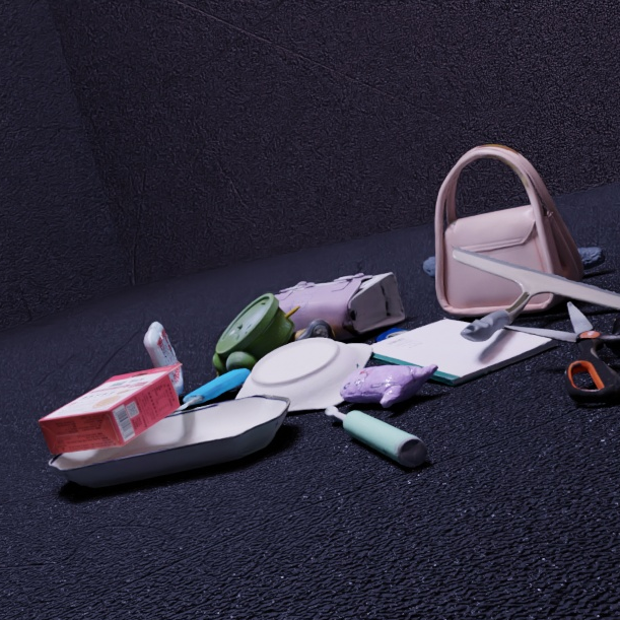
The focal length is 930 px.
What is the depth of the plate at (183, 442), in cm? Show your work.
Opposite edges: (53, 468), (288, 409)
Physical size parallel to the image plane ≈ 25.9 cm
Size in pixels = √((288 − 53)² + (468 − 409)²) = 242 px
Depth = focal length × physical size / size in pixels = 930 × 25.9 / 242 = 99.5 cm
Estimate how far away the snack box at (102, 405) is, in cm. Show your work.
Opposite edges: (49, 449), (181, 373)
Physical size parallel to the image plane ≈ 16.8 cm
Size in pixels = √((181 − 49)² + (449 − 373)²) = 152 px
Depth = focal length × physical size / size in pixels = 930 × 16.8 / 152 = 102.8 cm
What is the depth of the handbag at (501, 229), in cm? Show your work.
Opposite edges: (485, 144), (485, 315)
Physical size parallel to the image plane ≈ 23.6 cm
Size in pixels = 315 − 144 = 171 px
Depth = focal length × physical size / size in pixels = 930 × 23.6 / 171 = 128.4 cm
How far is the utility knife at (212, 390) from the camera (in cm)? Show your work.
Opposite edges: (178, 407), (249, 374)
Physical size parallel to the image plane ≈ 9.4 cm
Size in pixels = √((249 − 178)² + (407 − 374)²) = 78 px
Depth = focal length × physical size / size in pixels = 930 × 9.4 / 78 = 112.1 cm
